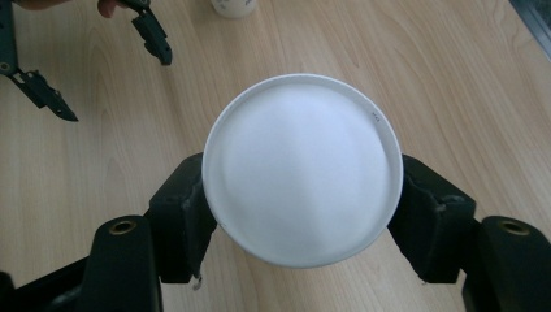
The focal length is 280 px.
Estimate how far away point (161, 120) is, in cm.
30.7
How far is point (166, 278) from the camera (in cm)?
7.3
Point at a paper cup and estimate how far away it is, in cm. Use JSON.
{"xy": [303, 173], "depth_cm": 7.9}
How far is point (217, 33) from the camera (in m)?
0.33
